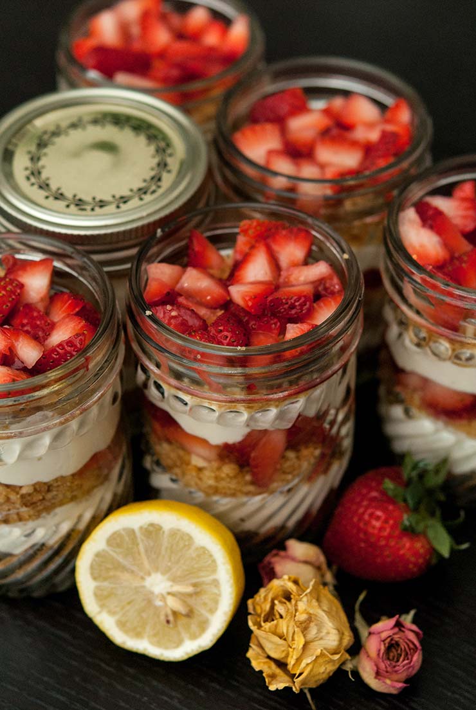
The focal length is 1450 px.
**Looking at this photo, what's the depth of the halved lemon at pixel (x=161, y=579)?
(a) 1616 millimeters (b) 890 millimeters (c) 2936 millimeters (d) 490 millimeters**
d

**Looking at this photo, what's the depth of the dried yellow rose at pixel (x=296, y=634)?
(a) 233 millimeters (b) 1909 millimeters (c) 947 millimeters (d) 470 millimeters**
d

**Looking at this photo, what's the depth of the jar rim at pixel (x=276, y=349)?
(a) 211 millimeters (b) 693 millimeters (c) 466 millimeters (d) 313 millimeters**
c

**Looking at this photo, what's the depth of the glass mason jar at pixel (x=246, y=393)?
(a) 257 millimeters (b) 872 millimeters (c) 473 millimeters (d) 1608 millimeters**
c

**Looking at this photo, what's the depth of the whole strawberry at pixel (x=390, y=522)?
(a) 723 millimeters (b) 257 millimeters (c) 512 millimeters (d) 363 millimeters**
c

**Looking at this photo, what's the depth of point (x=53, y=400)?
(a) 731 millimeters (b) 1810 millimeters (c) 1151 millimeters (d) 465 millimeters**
d

